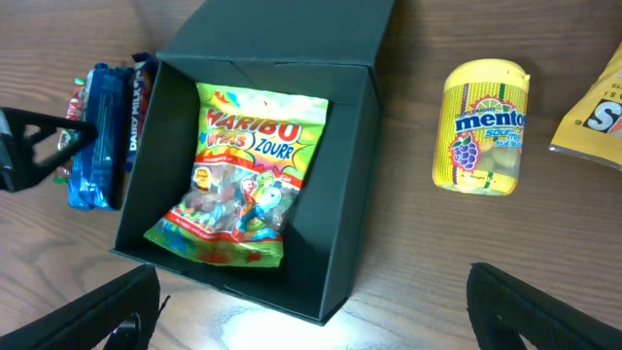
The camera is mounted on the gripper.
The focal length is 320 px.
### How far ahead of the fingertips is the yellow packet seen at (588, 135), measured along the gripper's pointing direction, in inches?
5.7 inches.

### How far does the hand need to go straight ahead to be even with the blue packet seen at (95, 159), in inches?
10.4 inches.

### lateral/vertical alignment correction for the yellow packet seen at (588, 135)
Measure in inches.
Right: 7.9 inches, then up: 0.1 inches.

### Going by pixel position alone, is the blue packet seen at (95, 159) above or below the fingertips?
Above.

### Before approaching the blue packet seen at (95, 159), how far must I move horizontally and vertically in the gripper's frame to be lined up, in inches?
Left: 9.8 inches, then down: 2.6 inches.

